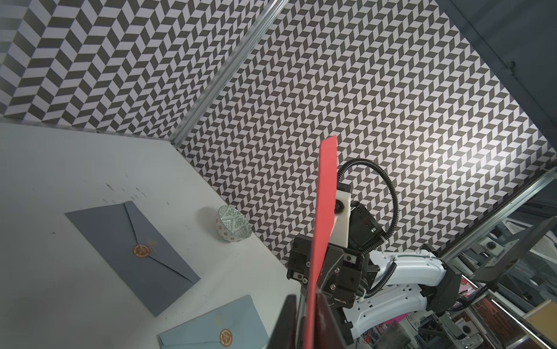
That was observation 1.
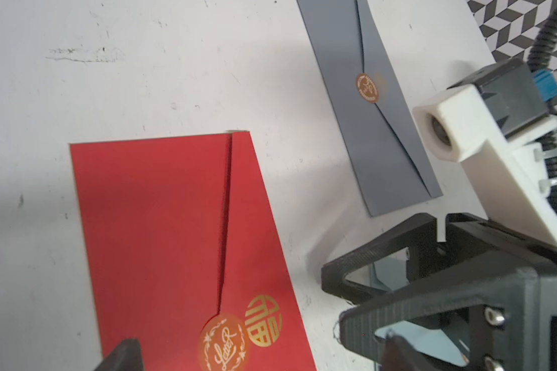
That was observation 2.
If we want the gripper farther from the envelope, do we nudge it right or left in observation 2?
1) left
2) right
2
